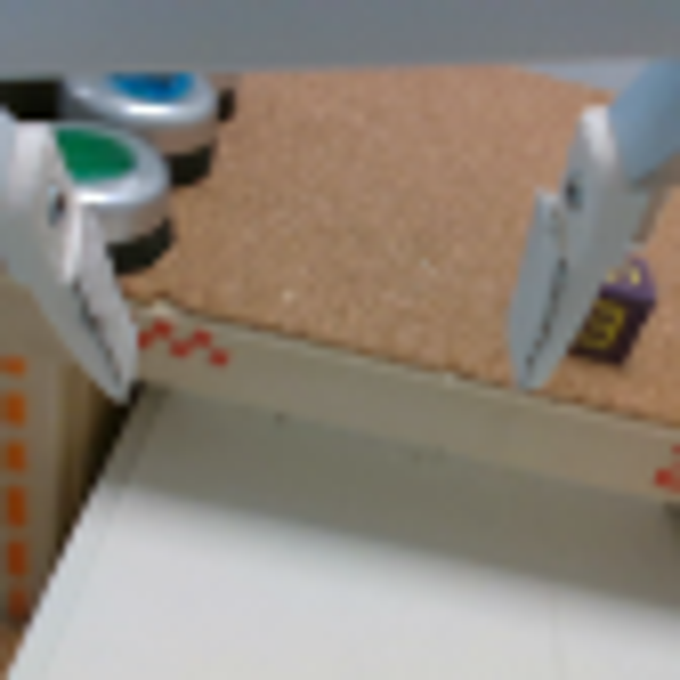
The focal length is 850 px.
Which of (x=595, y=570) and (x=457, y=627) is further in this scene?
(x=595, y=570)

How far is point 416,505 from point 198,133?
0.210 meters

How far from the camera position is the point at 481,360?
1.150ft

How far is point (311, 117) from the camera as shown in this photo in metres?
0.503

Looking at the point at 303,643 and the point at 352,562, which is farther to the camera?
the point at 352,562

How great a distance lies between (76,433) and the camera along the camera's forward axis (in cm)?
40.5

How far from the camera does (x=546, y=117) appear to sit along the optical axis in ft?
1.923

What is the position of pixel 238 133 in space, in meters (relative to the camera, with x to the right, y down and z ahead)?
(-0.060, -0.114, 0.466)

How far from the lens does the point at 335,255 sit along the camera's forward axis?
0.391 meters

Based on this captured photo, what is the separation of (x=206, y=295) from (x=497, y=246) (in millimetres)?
159

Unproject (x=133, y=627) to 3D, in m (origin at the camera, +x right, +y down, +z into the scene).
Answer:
(-0.087, 0.116, 0.349)

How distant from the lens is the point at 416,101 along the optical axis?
0.560 meters

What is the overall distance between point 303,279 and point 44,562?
20.7cm

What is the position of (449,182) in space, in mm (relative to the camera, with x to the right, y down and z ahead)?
(56, -89, 475)

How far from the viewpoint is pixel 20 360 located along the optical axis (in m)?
0.362

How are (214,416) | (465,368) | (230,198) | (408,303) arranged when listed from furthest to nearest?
(214,416) → (230,198) → (408,303) → (465,368)

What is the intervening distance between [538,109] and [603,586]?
33.4cm

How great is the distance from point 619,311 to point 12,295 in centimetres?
24.1

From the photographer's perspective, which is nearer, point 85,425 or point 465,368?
point 465,368

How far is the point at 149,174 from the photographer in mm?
341

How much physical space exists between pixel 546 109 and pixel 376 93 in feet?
0.417

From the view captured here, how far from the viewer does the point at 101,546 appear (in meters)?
0.375

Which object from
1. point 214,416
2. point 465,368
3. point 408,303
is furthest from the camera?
point 214,416
